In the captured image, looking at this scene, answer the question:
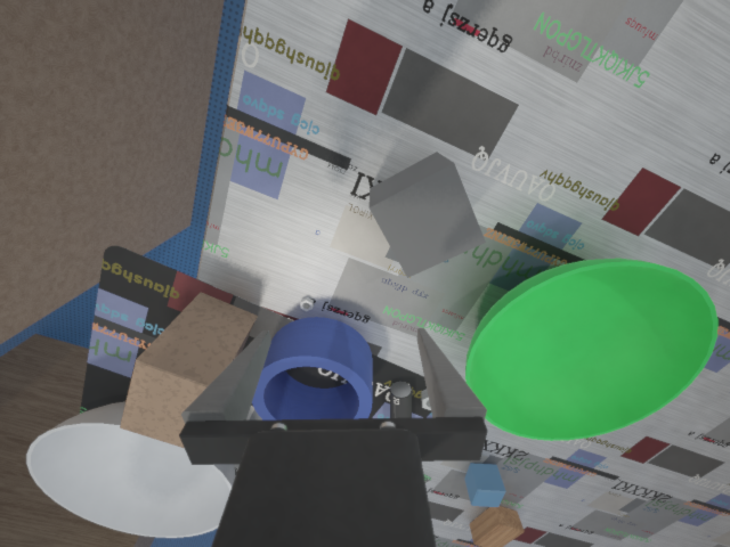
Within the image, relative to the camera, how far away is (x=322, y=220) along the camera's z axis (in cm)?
22.8

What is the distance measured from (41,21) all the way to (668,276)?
0.723m

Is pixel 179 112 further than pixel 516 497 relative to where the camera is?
Yes

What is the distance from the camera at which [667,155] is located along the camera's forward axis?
0.202 metres

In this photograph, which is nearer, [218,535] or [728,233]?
[218,535]

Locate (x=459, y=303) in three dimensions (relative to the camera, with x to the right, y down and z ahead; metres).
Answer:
(0.078, 0.025, 0.258)

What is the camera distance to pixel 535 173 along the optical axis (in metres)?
0.209

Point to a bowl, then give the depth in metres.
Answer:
(590,348), 0.271 metres

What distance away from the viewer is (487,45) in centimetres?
17.7

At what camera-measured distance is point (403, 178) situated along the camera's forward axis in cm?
18.9

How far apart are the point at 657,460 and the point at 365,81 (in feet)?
1.601

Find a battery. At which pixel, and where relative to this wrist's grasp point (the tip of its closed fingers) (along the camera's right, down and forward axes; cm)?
(400,400), offset (4.3, 8.5, 12.9)

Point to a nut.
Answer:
(306,307)

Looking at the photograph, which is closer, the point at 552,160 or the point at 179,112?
the point at 552,160

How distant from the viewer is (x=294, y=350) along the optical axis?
232 millimetres

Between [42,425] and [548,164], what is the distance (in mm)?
1559

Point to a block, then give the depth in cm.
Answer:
(426, 214), 17.3 cm

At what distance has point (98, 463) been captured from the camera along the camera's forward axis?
32.9 cm

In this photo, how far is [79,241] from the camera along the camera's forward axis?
0.597 meters

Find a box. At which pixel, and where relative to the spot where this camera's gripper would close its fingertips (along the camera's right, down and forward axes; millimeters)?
(183, 366), offset (-106, 29, 45)

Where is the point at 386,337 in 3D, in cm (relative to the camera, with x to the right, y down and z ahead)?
(1.9, 5.7, 27.7)

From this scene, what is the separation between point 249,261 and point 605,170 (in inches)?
10.25
